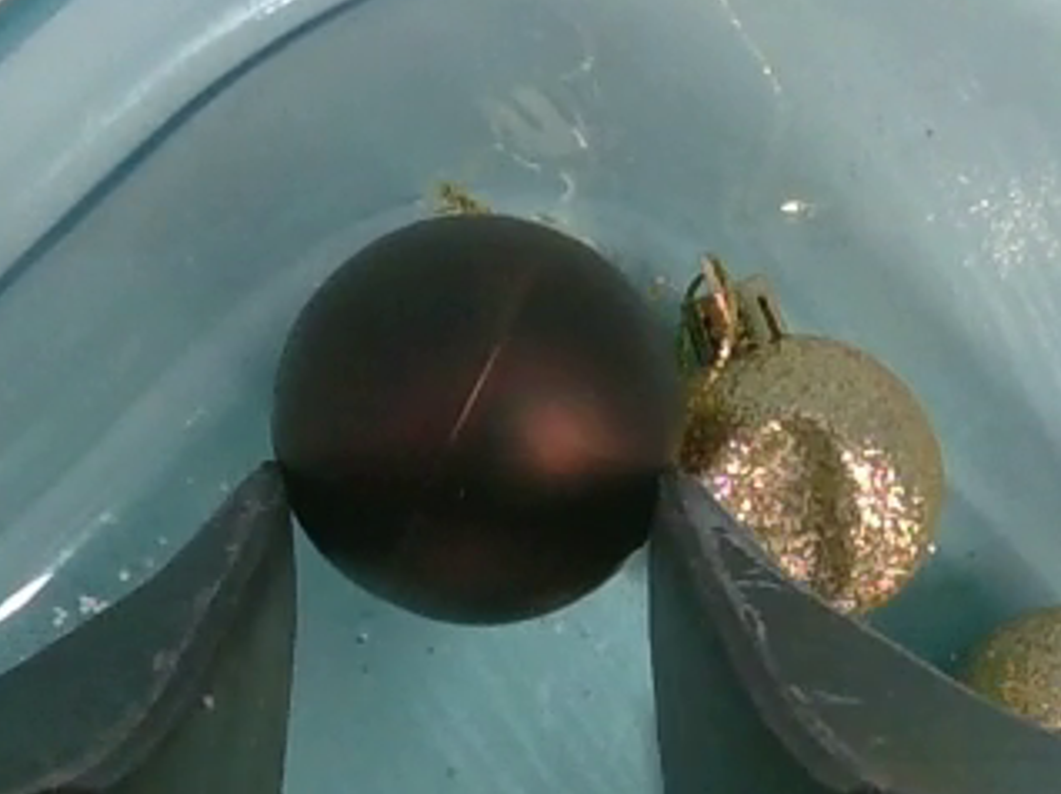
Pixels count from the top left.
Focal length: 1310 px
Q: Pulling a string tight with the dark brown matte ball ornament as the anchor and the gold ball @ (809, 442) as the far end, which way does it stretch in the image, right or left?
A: right
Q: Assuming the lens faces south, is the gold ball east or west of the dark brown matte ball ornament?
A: west
